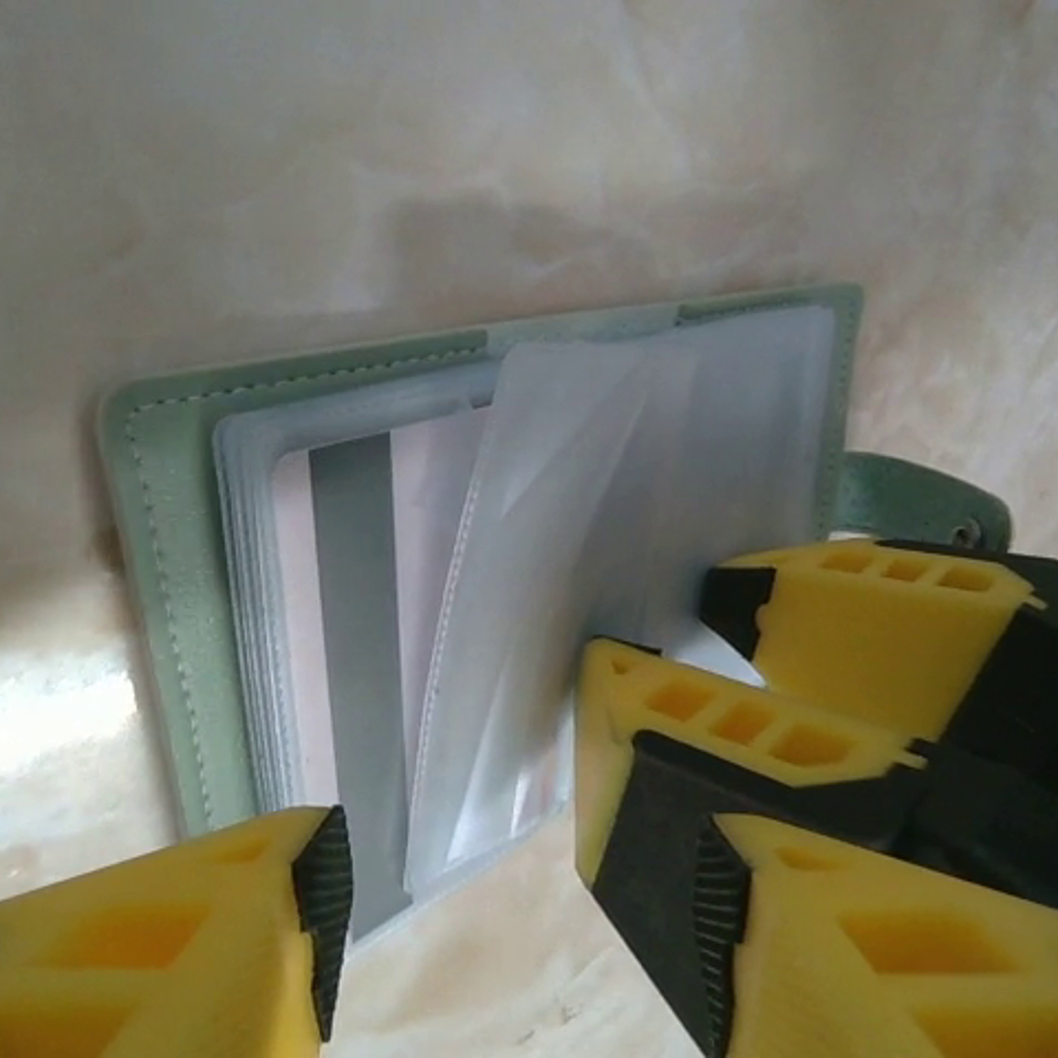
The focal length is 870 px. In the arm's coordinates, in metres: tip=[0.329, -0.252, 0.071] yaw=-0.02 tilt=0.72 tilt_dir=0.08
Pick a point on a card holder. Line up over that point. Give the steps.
Card holder: at (157, 552)
Going straight down, the gripper lands at: (298, 667)
Error right in the picture ~ -0.016 m
Error up in the picture ~ 0.023 m
Picture right, in the arm's axes = (cos(yaw), sin(yaw)) = (cos(-0.02), sin(-0.02)) = (1.000, -0.020)
Picture up, in the arm's axes = (-sin(yaw), cos(yaw)) = (0.020, 1.000)
Move = error right * picture right + error up * picture up = -0.016 * (1.000, -0.020) + 0.023 * (0.020, 1.000) = (-0.016, 0.023) m
Goal = tip + move = (0.329, -0.252) + (-0.016, 0.023) = (0.313, -0.229) m
Distance to move = sqrt((-0.016)**2 + 0.023**2) = 0.028 m
Lined up before the move (within 0.02 m)? 0.028 >= 0.02, so no
